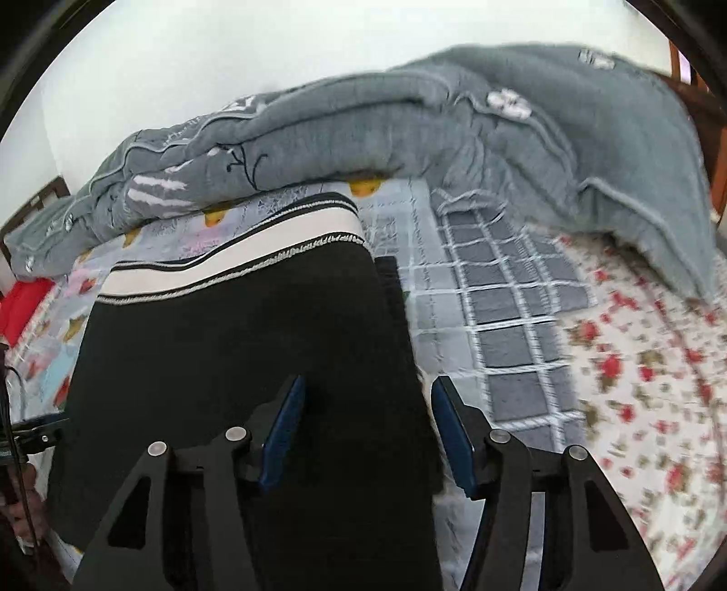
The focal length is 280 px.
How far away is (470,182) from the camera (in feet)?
0.977

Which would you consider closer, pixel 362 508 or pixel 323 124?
pixel 362 508

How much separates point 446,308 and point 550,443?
11.5 cm

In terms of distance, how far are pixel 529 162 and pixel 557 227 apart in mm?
85

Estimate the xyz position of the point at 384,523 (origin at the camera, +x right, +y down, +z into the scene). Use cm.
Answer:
(0.6, 7.8, 8.0)

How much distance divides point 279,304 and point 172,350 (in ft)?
0.248

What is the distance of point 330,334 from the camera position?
127 millimetres

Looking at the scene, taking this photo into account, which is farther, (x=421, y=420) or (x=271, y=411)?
(x=421, y=420)

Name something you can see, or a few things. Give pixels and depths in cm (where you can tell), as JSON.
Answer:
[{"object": "bunched grey quilt", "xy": [408, 126], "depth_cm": 28.0}, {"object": "waistband", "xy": [236, 255]}, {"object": "pants", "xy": [226, 335], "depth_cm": 13.5}]

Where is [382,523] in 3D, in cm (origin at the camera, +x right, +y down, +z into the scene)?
(0.5, 7.8, 8.0)

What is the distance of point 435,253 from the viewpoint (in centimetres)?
25.9

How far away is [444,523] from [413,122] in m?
0.368

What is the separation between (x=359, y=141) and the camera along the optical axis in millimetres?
301

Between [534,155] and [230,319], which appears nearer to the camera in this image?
[230,319]

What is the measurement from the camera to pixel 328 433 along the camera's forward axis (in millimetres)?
104

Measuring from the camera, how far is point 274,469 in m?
0.067

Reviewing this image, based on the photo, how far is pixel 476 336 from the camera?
175 millimetres

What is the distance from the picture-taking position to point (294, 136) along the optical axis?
0.303 metres
